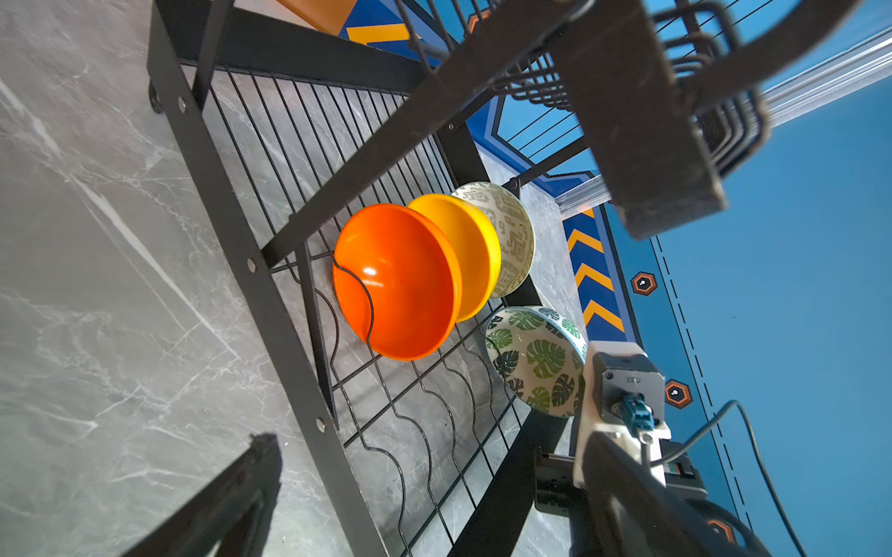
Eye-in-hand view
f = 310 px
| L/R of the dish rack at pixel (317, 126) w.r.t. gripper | Left |
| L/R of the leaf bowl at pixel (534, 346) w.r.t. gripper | Right |
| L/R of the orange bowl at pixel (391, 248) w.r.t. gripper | Left |
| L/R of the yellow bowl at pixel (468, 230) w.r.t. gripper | Right |
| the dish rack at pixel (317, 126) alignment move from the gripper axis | Left 0.115 m, up 0.071 m |
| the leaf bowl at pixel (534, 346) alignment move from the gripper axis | Right 0.109 m, down 0.136 m |
